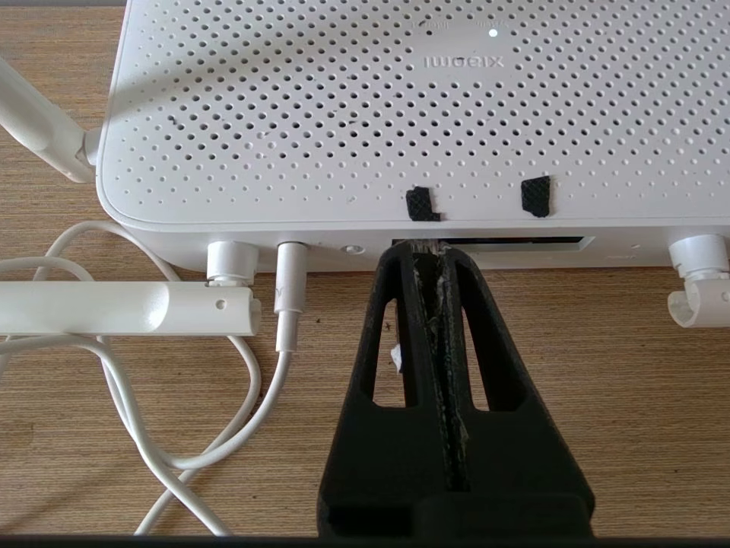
When you look at this photo, can you tell me which of the two, the spot at (398, 205) or the spot at (48, 32), is positioned farther away from the camera that took it? -> The spot at (48, 32).
Given 6 cm, is the spot at (520, 184) nearer the camera than that? Reply YES or NO. -> NO.
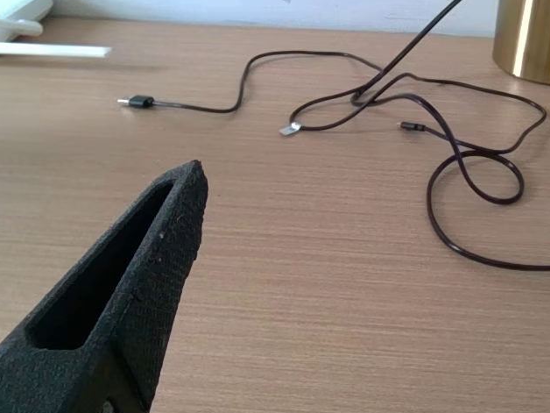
When you look at this photo, can you tell me which of the two, the spot at (424, 338) or the spot at (448, 221), is positioned farther away from the camera that took it? -> The spot at (448, 221).
Given 100 cm, is the spot at (425, 67) nearer the camera than that? Reply YES or NO. -> YES.
